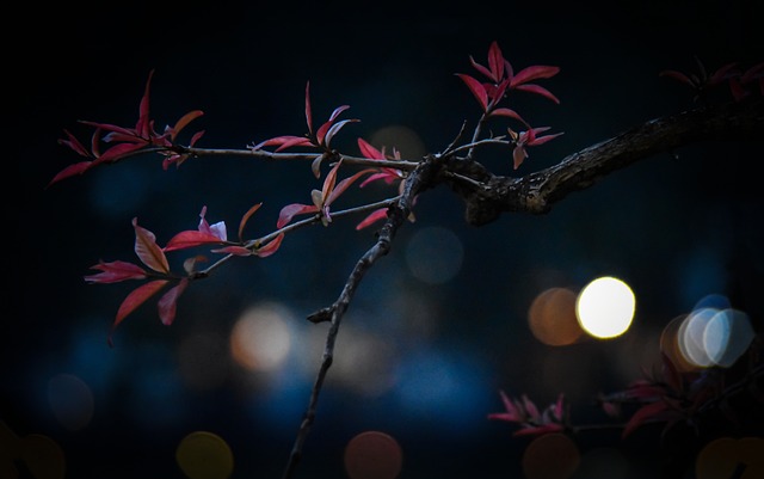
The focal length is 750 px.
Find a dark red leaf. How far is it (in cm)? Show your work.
Pixel: (116, 272)
Edges: (85, 276), (145, 270)
Span in the image = sqrt((145 - 85)**2 + (276 - 270)**2) = 60 px
True span ~ 3.0 cm
Distance = focal length * true span / span in the image = 750 * 3.0 / 60 = 37.5 cm
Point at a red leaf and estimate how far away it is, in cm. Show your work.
Pixel: (145, 111)
Edges: (142, 136), (152, 69)
Span in the image = sqrt((152 - 142)**2 + (136 - 69)**2) = 68 px
True span ~ 3.7 cm
Distance = focal length * true span / span in the image = 750 * 3.7 / 68 = 40.8 cm
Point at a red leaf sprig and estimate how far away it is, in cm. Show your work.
Pixel: (161, 263)
Edges: (87, 282), (283, 234)
Span in the image = sqrt((283 - 87)**2 + (282 - 234)**2) = 202 px
True span ~ 10.2 cm
Distance = focal length * true span / span in the image = 750 * 10.2 / 202 = 37.9 cm
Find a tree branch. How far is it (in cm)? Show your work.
Pixel: (598, 159)
Edges: (464, 200), (763, 111)
Span in the image = sqrt((763 - 464)**2 + (200 - 111)**2) = 312 px
True span ~ 19.2 cm
Distance = focal length * true span / span in the image = 750 * 19.2 / 312 = 46.2 cm
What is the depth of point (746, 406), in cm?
59.4
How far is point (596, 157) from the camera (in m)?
0.460
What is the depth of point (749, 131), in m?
0.447
